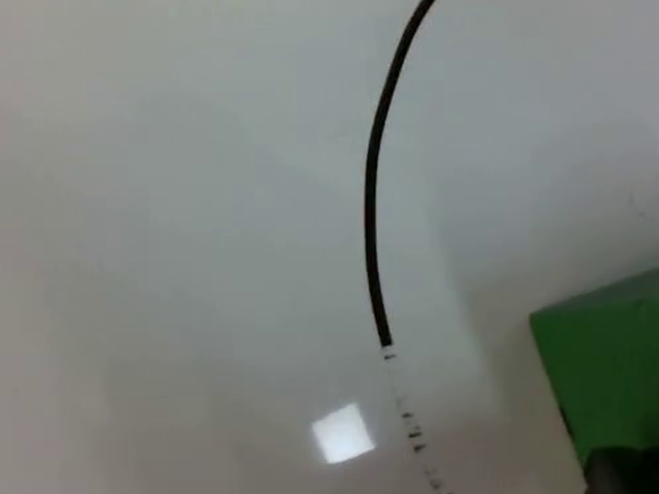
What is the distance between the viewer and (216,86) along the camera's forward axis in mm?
146

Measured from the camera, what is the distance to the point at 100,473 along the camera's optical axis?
13.0 centimetres

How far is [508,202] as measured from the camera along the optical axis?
0.508 feet

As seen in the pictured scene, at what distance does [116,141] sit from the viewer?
140 millimetres

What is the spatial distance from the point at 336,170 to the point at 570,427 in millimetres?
63

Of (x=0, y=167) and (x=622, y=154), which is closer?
(x=0, y=167)

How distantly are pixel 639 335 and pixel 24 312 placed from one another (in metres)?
0.096

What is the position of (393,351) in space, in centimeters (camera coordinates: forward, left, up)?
(14.5, -1.2, -1.9)

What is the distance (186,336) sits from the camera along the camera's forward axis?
137mm

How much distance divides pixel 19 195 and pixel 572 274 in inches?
3.97

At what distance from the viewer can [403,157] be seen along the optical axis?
0.152 m

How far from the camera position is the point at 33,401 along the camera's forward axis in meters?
0.129

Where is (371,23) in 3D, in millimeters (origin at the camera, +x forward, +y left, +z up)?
(155, -8, 42)

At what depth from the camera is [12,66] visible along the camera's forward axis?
13.8 centimetres

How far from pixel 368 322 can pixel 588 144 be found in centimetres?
5.8

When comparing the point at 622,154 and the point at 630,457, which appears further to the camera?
the point at 622,154

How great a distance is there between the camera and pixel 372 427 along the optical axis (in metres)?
0.141

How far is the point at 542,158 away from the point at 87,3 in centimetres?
8.8

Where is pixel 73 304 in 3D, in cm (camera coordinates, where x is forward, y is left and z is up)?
(13.3, 4.2, -1.0)

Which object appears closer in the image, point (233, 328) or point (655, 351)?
point (655, 351)

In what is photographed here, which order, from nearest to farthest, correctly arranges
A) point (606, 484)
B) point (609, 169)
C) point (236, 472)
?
point (606, 484) → point (236, 472) → point (609, 169)

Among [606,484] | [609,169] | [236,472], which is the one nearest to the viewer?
[606,484]
